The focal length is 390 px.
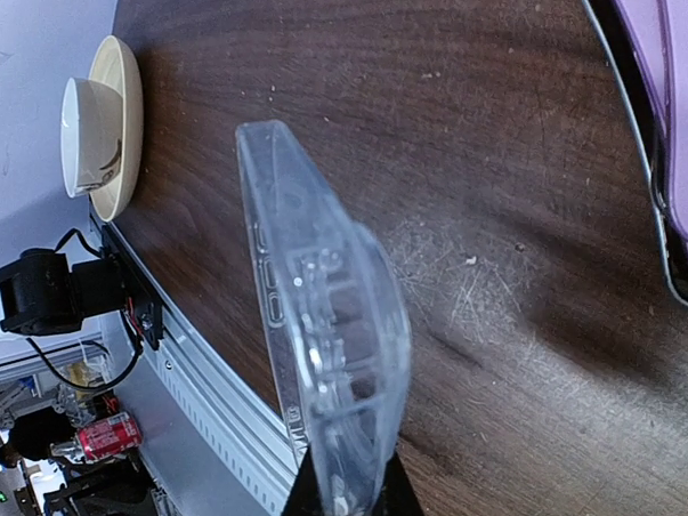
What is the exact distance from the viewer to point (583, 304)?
0.11 metres

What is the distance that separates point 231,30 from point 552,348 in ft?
0.79

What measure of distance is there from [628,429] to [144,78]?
0.42 metres

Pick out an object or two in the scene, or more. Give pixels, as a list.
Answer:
- purple phone (687, 117)
- clear case (322, 346)

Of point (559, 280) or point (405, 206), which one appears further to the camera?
point (405, 206)

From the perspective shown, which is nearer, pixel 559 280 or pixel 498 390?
pixel 559 280

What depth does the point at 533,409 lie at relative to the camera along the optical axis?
124 millimetres

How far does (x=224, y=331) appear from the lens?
0.27 meters

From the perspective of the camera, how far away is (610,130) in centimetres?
9.2

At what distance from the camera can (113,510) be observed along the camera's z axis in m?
1.28

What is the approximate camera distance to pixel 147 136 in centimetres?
31.4

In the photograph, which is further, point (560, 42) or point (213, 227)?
point (213, 227)

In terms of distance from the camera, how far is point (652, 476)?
93 mm

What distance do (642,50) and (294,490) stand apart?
0.12 metres

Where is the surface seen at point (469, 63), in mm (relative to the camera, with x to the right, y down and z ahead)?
(43, -67, 118)

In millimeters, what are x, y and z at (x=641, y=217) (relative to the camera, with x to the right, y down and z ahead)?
(88, -12, 90)

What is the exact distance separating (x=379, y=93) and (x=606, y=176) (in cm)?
9.1

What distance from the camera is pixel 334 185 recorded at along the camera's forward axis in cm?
17.0
